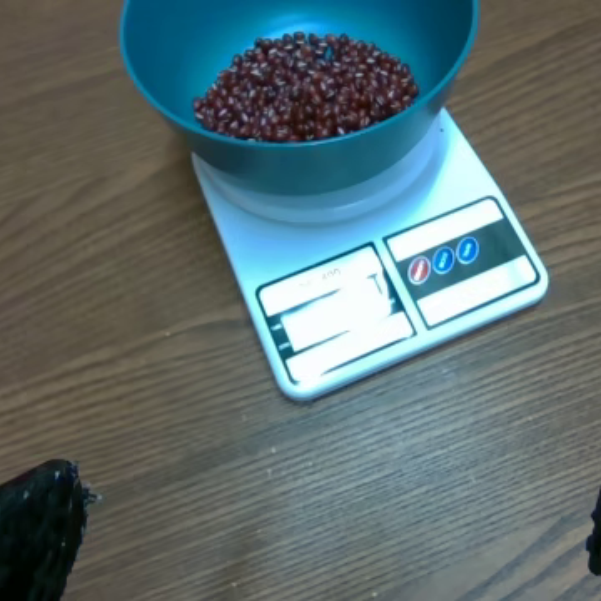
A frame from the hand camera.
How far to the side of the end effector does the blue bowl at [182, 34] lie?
left: 9.0 cm
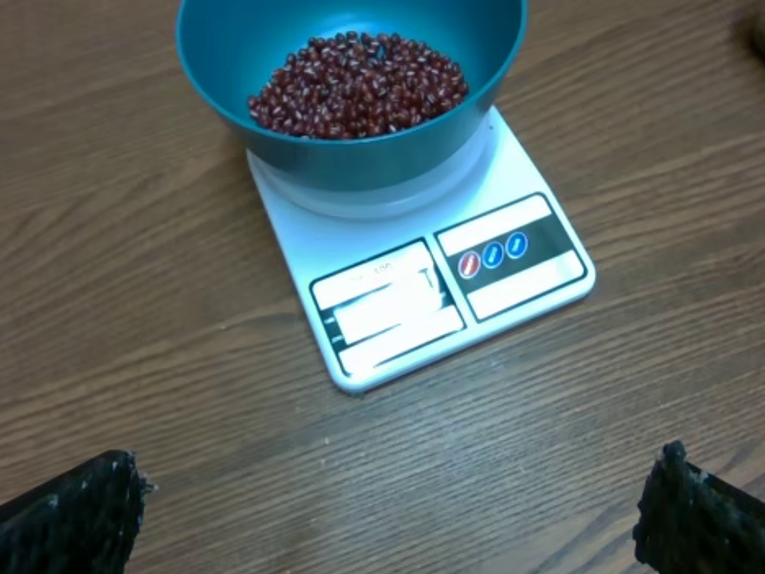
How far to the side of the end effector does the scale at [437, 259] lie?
right: 1.9 cm
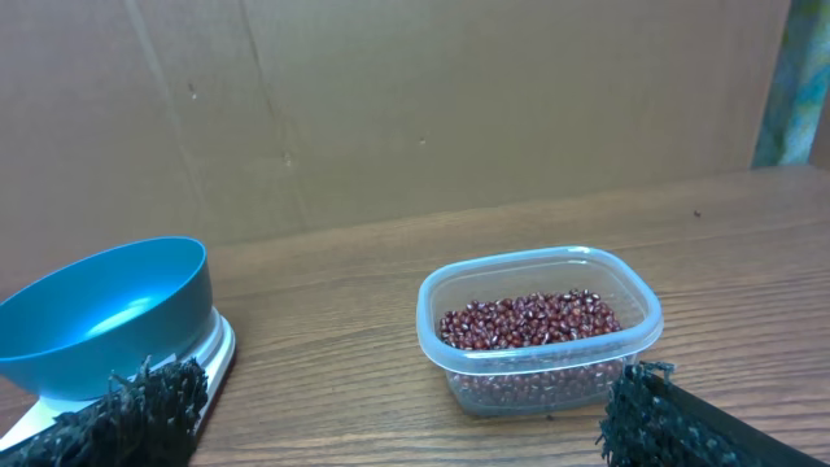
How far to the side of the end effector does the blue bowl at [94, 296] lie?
left: 30.8 cm
